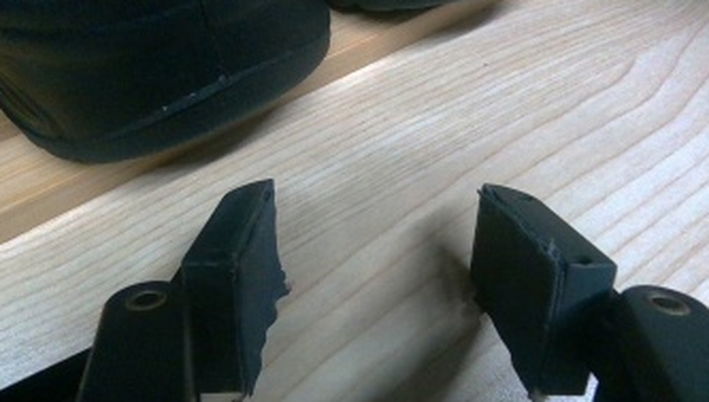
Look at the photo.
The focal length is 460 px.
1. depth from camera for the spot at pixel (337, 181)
12.1 cm or so.
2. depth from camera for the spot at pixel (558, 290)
6.9 cm or so.
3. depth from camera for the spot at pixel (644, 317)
6.3 cm or so.
